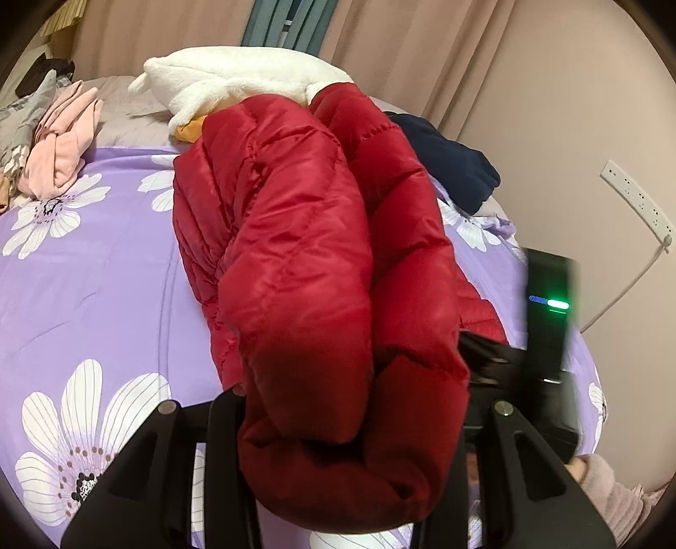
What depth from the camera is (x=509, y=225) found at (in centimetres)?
60.3

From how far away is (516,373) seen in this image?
9.1 centimetres

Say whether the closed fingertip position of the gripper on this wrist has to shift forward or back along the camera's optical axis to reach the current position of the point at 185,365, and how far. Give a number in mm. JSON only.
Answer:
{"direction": "forward", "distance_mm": 67}

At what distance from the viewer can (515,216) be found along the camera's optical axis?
1010 millimetres

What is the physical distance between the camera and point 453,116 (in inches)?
47.90

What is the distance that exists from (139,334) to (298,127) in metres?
0.245

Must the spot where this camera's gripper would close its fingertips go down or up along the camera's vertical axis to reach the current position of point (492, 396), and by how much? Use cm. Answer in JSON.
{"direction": "down", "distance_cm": 2.1}

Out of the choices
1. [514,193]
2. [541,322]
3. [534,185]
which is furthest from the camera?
[514,193]

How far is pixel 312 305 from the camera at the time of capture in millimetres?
62

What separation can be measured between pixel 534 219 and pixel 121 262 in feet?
4.438

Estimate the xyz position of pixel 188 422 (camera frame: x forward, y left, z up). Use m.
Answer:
(0.068, 0.052, -0.051)

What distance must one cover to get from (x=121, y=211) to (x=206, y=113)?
0.760ft

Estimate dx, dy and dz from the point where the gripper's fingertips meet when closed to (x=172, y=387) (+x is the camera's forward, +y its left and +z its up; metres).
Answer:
(0.049, 0.148, -0.064)

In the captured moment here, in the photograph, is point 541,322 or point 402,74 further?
point 402,74

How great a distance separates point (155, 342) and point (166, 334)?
0.015 metres

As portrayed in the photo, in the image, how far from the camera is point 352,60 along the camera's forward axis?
0.931 meters

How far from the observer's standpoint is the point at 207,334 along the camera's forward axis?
22.8 centimetres

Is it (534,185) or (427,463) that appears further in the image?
(534,185)

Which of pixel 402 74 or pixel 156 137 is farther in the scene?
pixel 402 74

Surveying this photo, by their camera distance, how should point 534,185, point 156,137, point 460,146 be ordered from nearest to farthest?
point 156,137, point 460,146, point 534,185

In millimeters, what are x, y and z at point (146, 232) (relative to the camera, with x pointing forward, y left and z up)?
(284, 268, 60)

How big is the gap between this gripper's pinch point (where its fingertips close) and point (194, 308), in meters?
0.187

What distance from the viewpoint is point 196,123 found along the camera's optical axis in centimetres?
34.9

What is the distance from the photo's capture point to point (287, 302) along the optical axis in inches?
2.45

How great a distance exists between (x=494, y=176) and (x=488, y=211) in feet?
0.339

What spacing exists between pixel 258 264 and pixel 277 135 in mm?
49

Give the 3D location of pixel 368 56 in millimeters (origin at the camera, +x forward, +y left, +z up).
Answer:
(918, -144, 1066)
